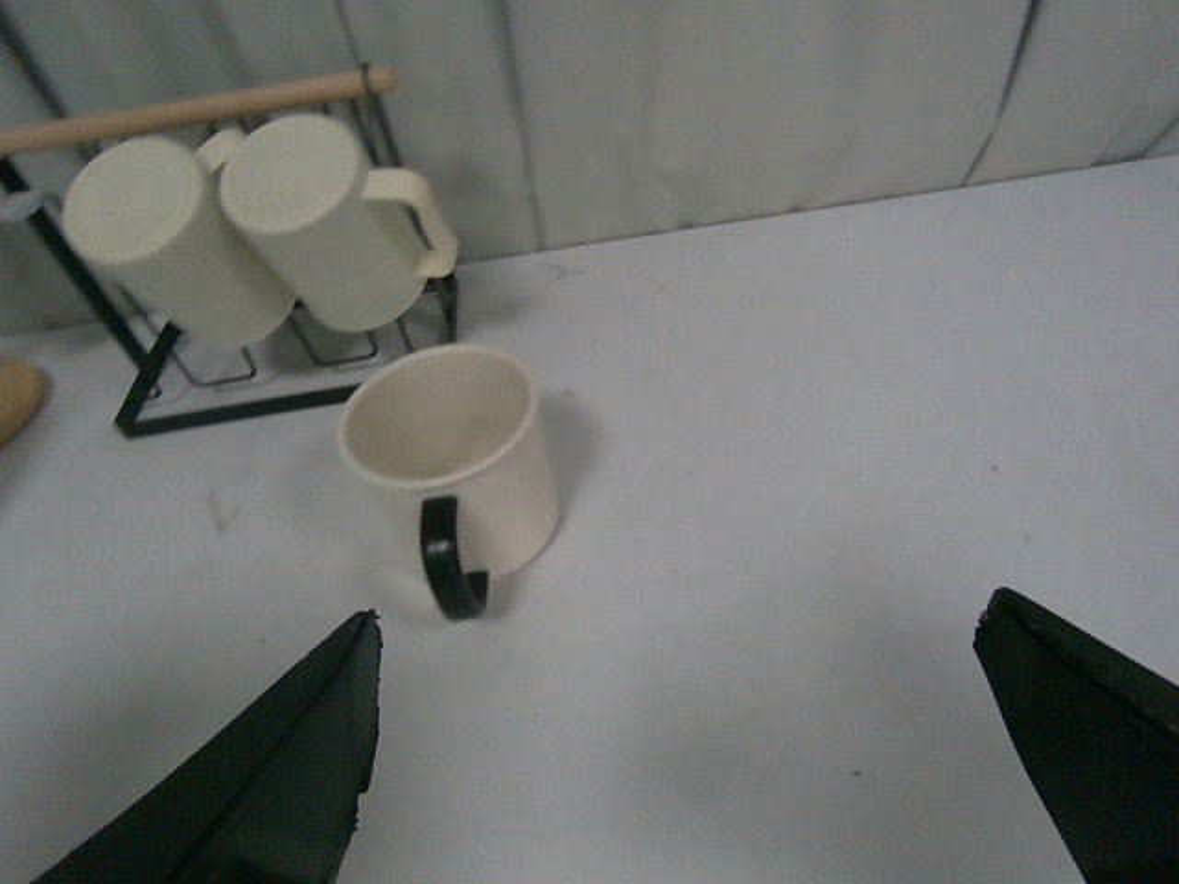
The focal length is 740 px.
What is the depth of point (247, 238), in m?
0.380
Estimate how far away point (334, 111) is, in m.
0.424
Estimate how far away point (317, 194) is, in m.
0.366
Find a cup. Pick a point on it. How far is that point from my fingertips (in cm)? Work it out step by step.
Where the fingertips would meet: at (647, 615), depth ≈ 10.0 cm
Cup: at (439, 431), depth ≈ 40.5 cm
Ahead = object depth - fingertip depth = 40.5 - 10.0 = 30.5 cm
Right of the fingertips ≈ -9.1 cm
Down from the fingertips ≈ -3.3 cm
Straight-line distance = √(ahead² + right² + down²) = √(30.5² + (-9.1)² + (-3.3)²) = 32.0 cm
